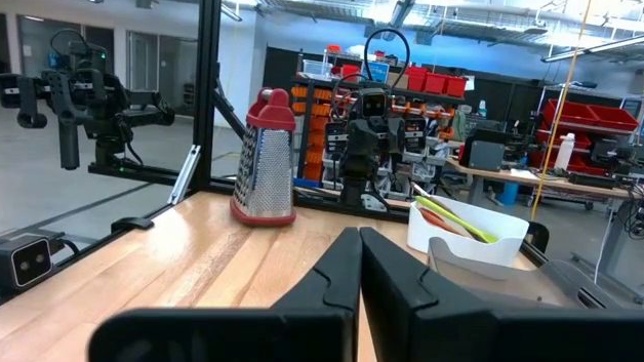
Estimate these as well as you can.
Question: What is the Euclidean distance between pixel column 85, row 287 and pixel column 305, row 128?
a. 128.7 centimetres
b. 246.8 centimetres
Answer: b

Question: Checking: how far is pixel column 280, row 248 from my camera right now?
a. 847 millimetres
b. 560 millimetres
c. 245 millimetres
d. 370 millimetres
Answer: b

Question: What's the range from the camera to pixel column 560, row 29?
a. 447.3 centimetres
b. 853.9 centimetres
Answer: a

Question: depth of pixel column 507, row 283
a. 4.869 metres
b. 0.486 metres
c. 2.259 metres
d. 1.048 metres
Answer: b

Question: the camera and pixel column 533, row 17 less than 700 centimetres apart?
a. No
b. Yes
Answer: b

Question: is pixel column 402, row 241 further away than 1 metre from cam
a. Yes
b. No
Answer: b

